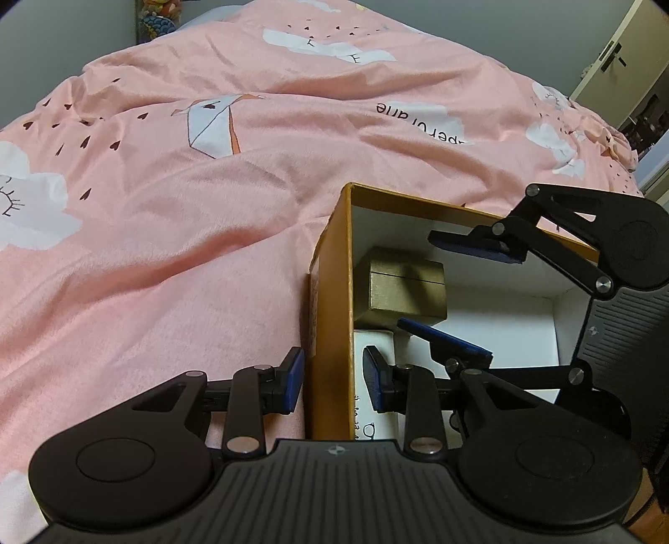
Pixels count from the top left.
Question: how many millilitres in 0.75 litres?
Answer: 750 ml

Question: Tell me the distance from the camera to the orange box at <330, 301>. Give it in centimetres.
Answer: 15.9 centimeters

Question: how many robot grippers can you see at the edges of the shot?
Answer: There are two grippers in view.

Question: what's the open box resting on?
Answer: It's on a bed with soft pink bedding.

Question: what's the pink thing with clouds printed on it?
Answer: It's a piece of bedding, like a duvet or blanket.

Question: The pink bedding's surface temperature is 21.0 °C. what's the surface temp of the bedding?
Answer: The bedding's surface is at 21.0 °C.

